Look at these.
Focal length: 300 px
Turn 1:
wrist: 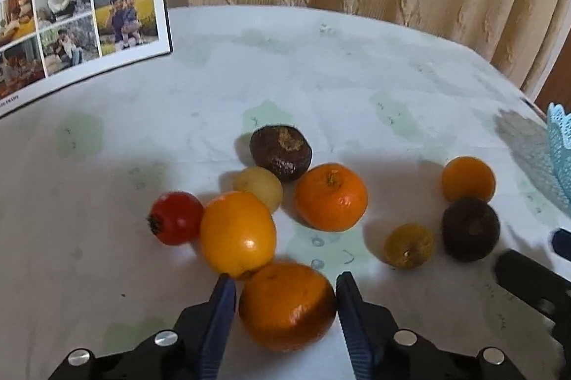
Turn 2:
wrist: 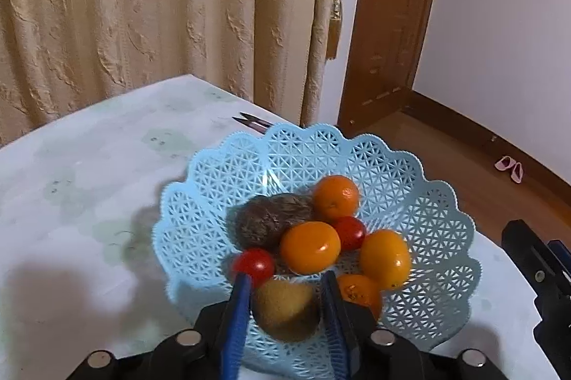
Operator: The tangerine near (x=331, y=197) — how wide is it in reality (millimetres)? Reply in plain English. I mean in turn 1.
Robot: The true width of the tangerine near (x=331, y=197) is 40 millimeters.
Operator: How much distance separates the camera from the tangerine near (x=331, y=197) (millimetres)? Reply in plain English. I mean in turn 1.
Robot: The image puts the tangerine near (x=331, y=197) at a depth of 152 millimeters.
